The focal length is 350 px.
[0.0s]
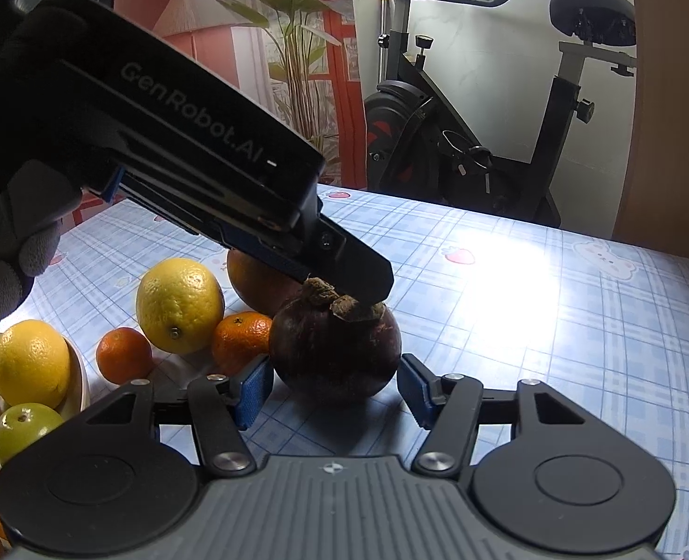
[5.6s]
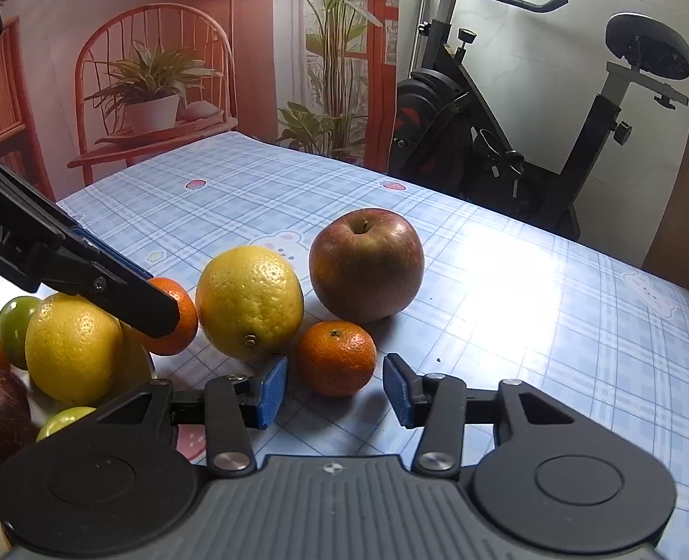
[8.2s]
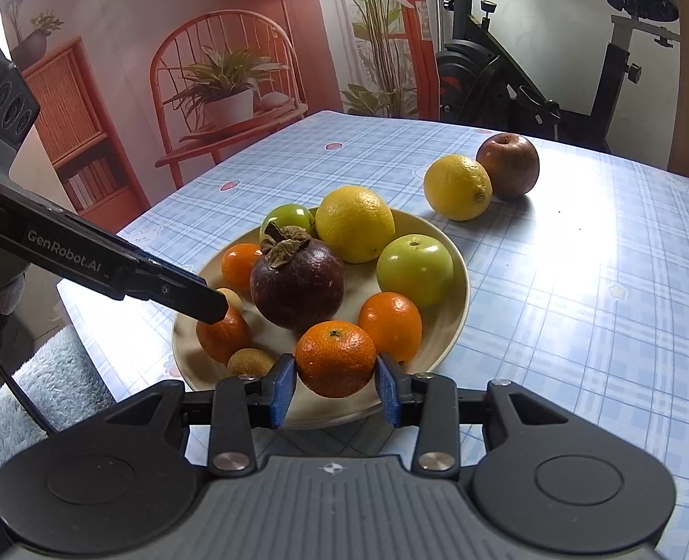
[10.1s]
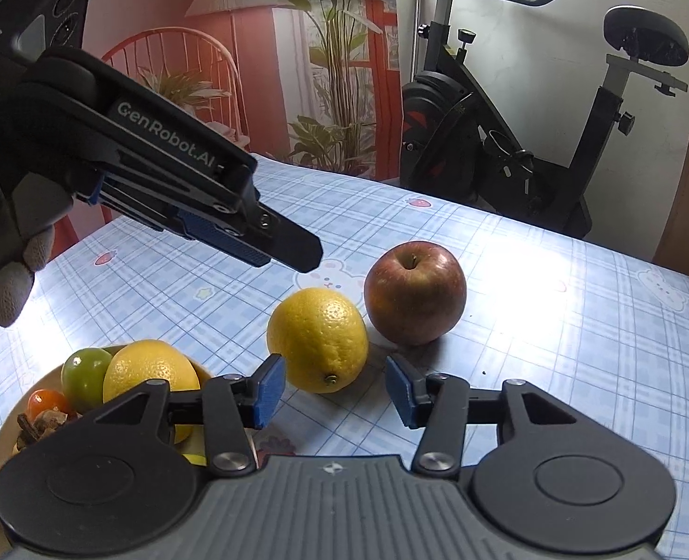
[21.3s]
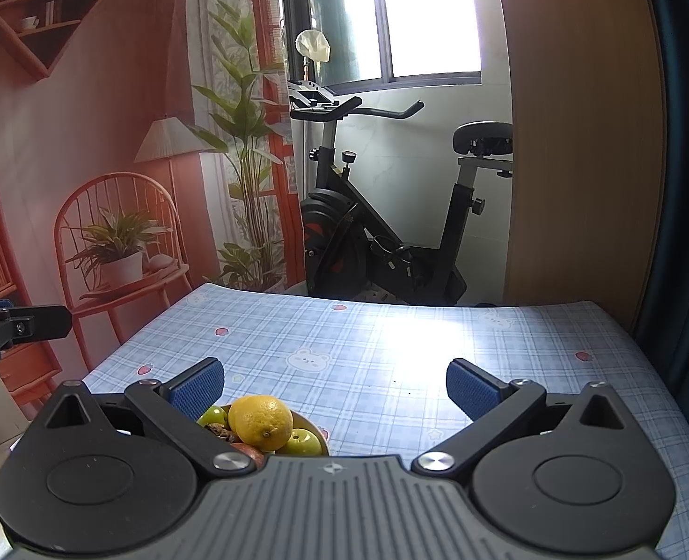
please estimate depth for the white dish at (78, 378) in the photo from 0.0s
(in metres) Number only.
0.151

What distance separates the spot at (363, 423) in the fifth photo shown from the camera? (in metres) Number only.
0.393

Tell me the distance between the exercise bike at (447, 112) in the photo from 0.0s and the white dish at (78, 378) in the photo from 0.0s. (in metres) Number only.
1.005

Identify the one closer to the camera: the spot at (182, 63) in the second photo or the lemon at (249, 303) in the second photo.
lemon at (249, 303) in the second photo

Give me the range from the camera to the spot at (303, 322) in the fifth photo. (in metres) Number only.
0.611

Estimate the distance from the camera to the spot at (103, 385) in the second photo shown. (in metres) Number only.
0.128

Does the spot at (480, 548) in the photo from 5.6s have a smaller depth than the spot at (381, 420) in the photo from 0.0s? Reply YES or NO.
YES

